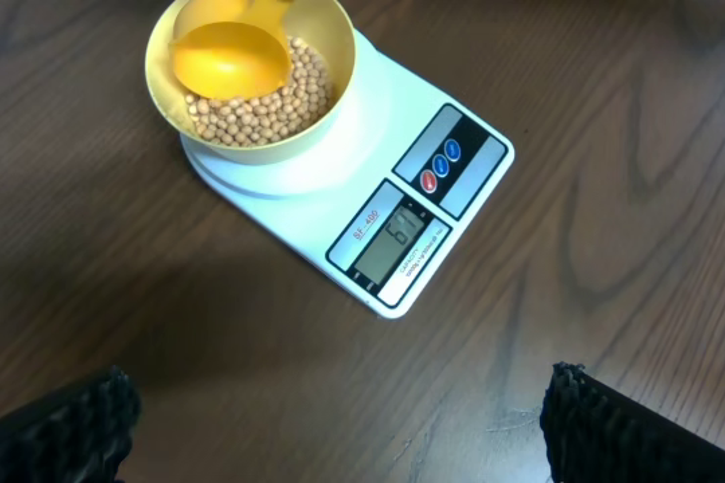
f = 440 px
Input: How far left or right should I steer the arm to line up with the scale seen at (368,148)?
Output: right 16 mm
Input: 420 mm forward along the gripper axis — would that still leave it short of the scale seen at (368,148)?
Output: no
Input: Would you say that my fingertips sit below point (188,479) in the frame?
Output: no
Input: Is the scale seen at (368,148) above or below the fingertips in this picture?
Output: above
